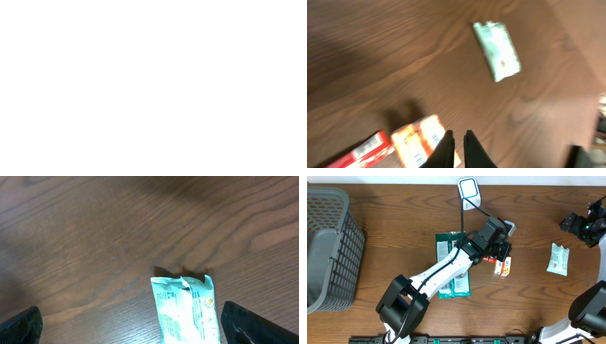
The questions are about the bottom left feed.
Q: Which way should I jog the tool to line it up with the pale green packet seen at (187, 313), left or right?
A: Right
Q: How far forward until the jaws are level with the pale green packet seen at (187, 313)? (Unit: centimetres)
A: 9.7 cm
